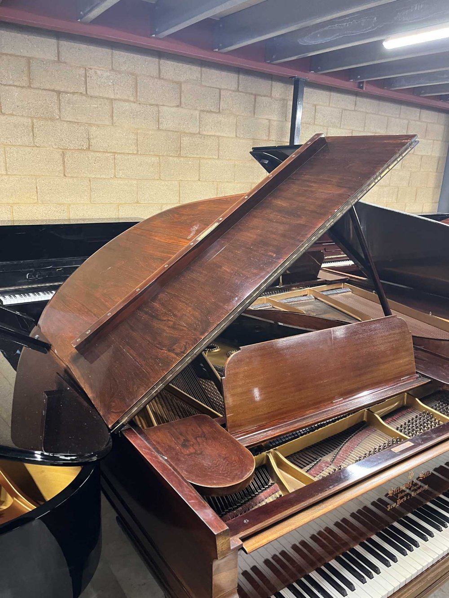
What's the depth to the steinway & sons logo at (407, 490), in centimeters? 162.2 cm
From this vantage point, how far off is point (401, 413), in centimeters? 197.3 cm
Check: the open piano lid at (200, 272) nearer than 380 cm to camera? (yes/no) yes
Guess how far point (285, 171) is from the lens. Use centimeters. 195.5 cm
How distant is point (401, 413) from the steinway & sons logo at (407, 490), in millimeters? 391 mm
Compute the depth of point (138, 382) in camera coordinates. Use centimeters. 161.5 cm
